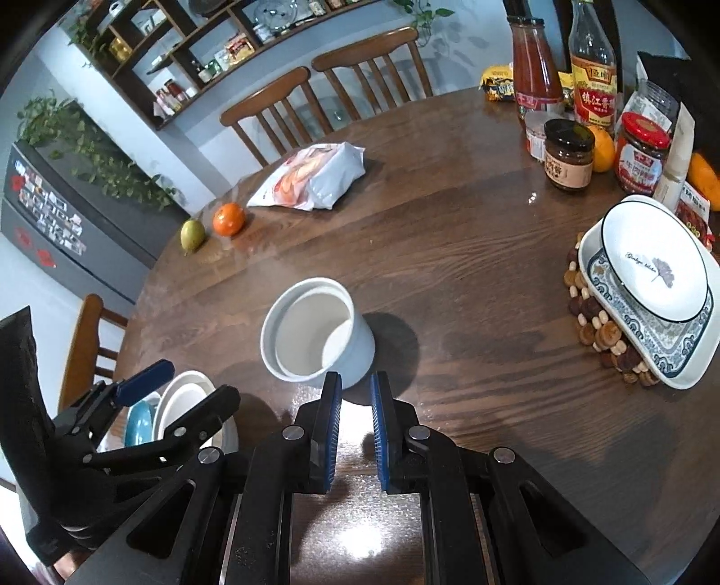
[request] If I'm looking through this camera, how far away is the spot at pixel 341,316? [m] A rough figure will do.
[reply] About 0.25m
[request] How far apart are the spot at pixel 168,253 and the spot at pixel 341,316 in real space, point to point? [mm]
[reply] About 627mm
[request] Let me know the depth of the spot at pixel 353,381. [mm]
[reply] About 217mm
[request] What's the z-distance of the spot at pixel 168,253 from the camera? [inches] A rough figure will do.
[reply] About 24in
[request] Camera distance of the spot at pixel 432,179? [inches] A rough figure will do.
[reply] About 12in
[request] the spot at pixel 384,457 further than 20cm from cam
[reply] No
